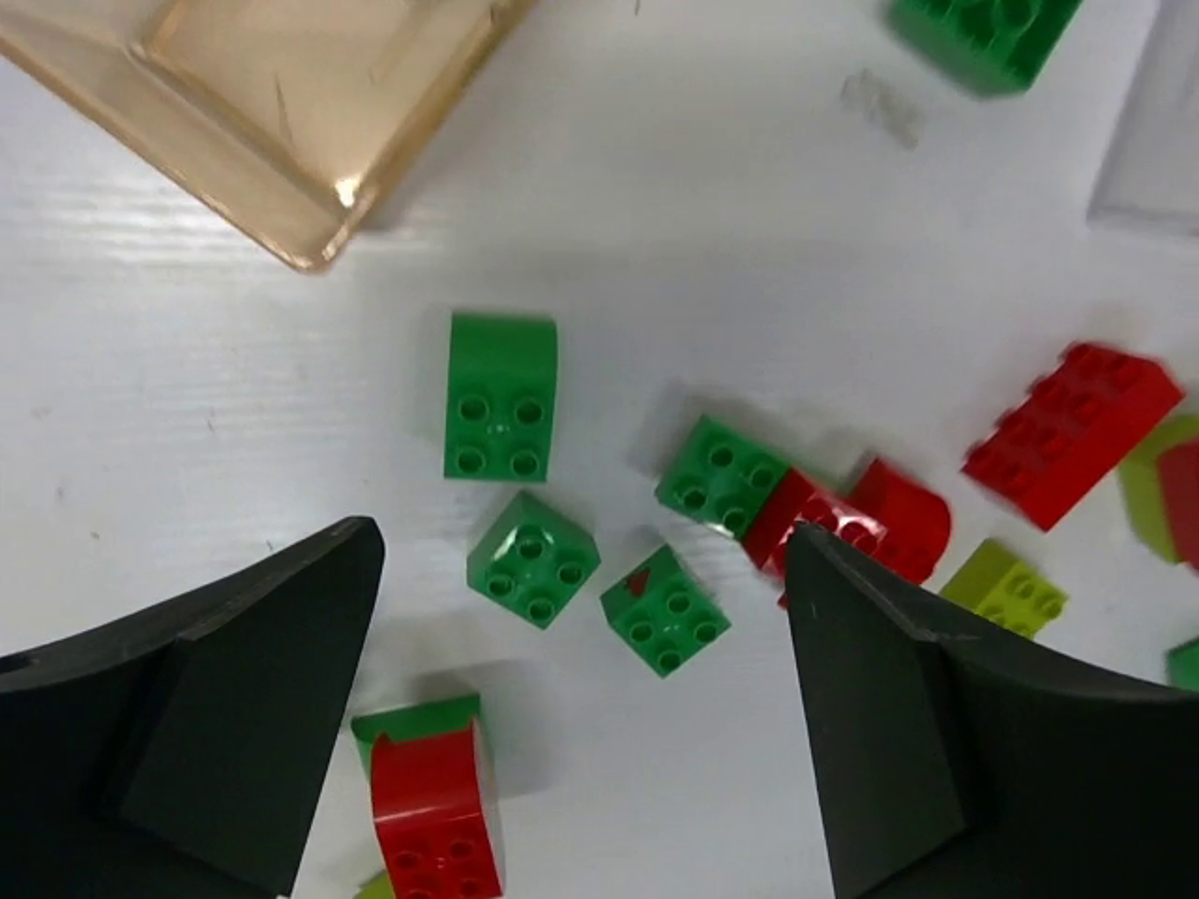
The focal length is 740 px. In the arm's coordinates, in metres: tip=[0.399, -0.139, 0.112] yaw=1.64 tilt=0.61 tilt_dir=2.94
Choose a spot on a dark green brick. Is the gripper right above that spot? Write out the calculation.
Dark green brick: pixel (534, 557)
Spot straight below the gripper: (533, 439)
Offset right in the picture ≈ 0.000 m
Offset up in the picture ≈ -0.039 m
Picture right, in the arm's axes = (cos(yaw), sin(yaw)) = (cos(1.64), sin(1.64)) = (-0.069, 0.998)
Picture up, in the arm's axes = (-sin(yaw), cos(yaw)) = (-0.998, -0.069)
Move = offset right × picture right + offset up × picture up = 0.000 × (-0.069, 0.998) + (-0.039) × (-0.998, -0.069) = (0.039, 0.003) m
New position = tip + move = (0.399, -0.139) + (0.039, 0.003) = (0.438, -0.136) m
Length of the move = √(0.039² + 0.003²) = 0.039 m
Lined up (within 0.02 m)? 0.039 ≥ 0.02, so no
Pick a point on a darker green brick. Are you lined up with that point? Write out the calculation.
Darker green brick: pixel (993, 45)
Spot straight below the gripper: (533, 439)
Offset right in the picture ≈ 0.130 m
Offset up in the picture ≈ 0.110 m
Picture right, in the arm's axes = (cos(yaw), sin(yaw)) = (cos(1.64), sin(1.64)) = (-0.069, 0.998)
Picture up, in the arm's axes = (-sin(yaw), cos(yaw)) = (-0.998, -0.069)
Move = offset right × picture right + offset up × picture up = 0.130 × (-0.069, 0.998) + 0.110 × (-0.998, -0.069) = (-0.119, 0.122) m
New position = tip + move = (0.399, -0.139) + (-0.119, 0.122) = (0.280, -0.017) m
Length of the move = √((-0.119)² + 0.122²) = 0.170 m
Lined up (within 0.02 m)? 0.170 ≥ 0.02, so no
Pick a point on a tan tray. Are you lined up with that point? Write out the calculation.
Tan tray: pixel (285, 111)
Spot straight below the gripper: (533, 439)
Offset right in the picture ≈ -0.064 m
Offset up in the picture ≈ 0.091 m
Picture right, in the arm's axes = (cos(yaw), sin(yaw)) = (cos(1.64), sin(1.64)) = (-0.069, 0.998)
Picture up, in the arm's axes = (-sin(yaw), cos(yaw)) = (-0.998, -0.069)
Move = offset right × picture right + offset up × picture up = -0.064 × (-0.069, 0.998) + 0.091 × (-0.998, -0.069) = (-0.086, -0.070) m
New position = tip + move = (0.399, -0.139) + (-0.086, -0.070) = (0.313, -0.209) m
Length of the move = √((-0.086)² + (-0.070)²) = 0.111 m
Lined up (within 0.02 m)? 0.111 ≥ 0.02, so no
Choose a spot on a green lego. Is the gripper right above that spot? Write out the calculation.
Green lego: pixel (501, 354)
Spot straight below the gripper: (533, 439)
Offset right in the picture ≈ -0.008 m
Offset up in the picture ≈ 0.025 m
Picture right, in the arm's axes = (cos(yaw), sin(yaw)) = (cos(1.64), sin(1.64)) = (-0.069, 0.998)
Picture up, in the arm's axes = (-sin(yaw), cos(yaw)) = (-0.998, -0.069)
Move = offset right × picture right + offset up × picture up = -0.008 × (-0.069, 0.998) + 0.025 × (-0.998, -0.069) = (-0.024, -0.010) m
New position = tip + move = (0.399, -0.139) + (-0.024, -0.010) = (0.375, -0.149) m
Length of the move = √((-0.024)² + (-0.010)²) = 0.026 m
Lined up (within 0.02 m)? 0.026 ≥ 0.02, so no
